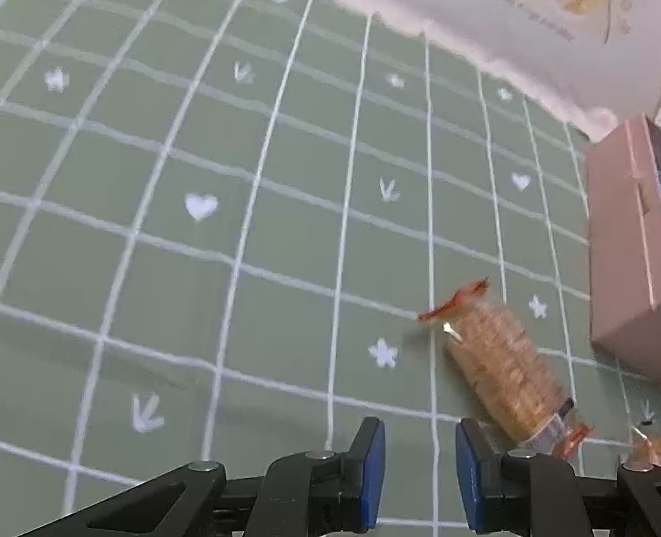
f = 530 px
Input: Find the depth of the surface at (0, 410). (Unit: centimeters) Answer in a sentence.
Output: In camera coordinates, the surface at (0, 410) has a depth of 15.9 centimeters.
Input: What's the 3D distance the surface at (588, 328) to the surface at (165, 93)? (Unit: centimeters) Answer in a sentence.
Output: The Euclidean distance from the surface at (588, 328) to the surface at (165, 93) measures 28.4 centimeters.
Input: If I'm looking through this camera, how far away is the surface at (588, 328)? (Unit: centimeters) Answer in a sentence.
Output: From the lens, the surface at (588, 328) is about 30.3 centimeters away.
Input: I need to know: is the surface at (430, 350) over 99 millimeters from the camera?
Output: Yes.
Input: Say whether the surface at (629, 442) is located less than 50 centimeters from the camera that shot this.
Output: Yes.
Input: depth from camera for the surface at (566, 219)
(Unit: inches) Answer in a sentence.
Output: Looking through the camera, the surface at (566, 219) is about 13.8 inches away.
